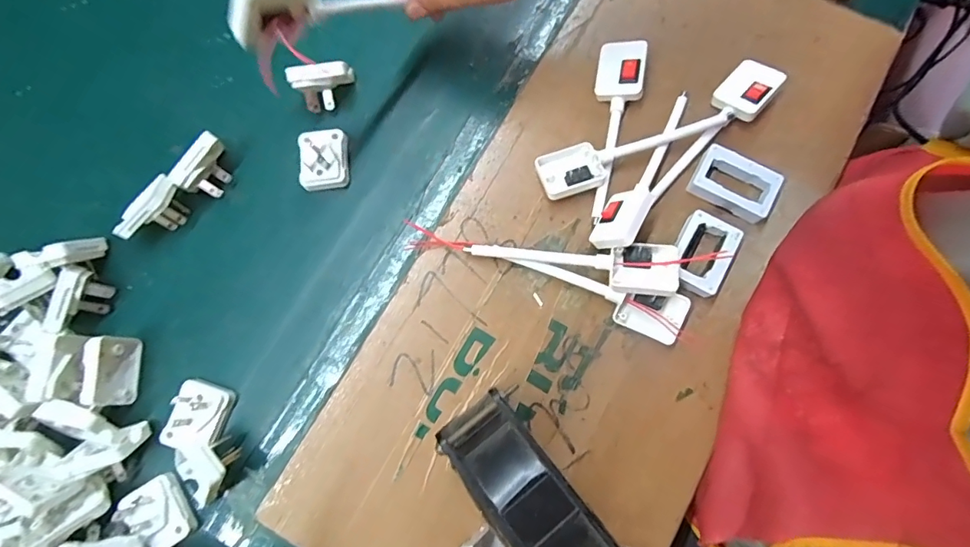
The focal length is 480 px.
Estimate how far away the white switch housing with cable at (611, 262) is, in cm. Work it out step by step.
Edge pixels: (463, 251), (677, 251)
Actual size ≈ 16.1 cm
Size in pixels = 677 − 463 = 214 px
Depth = focal length × actual size / size in pixels = 480 × 16.1 / 214 = 36.1 cm
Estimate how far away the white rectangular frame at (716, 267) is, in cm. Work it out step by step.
Edge pixels: (719, 218), (685, 289)
Actual size ≈ 6.0 cm
Size in pixels = √((719 − 685)² + (289 − 218)²) = 79 px
Depth = focal length × actual size / size in pixels = 480 × 6.0 / 79 = 36.5 cm
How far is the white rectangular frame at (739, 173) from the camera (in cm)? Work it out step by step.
Edge pixels: (698, 164), (775, 203)
Actual size ≈ 6.9 cm
Size in pixels = √((775 − 698)² + (203 − 164)²) = 86 px
Depth = focal length × actual size / size in pixels = 480 × 6.9 / 86 = 38.5 cm
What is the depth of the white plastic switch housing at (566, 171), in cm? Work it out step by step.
Edge pixels: (540, 181), (602, 161)
Actual size ≈ 5.2 cm
Size in pixels = √((602 − 540)² + (181 − 161)²) = 65 px
Depth = focal length × actual size / size in pixels = 480 × 5.2 / 65 = 38.4 cm
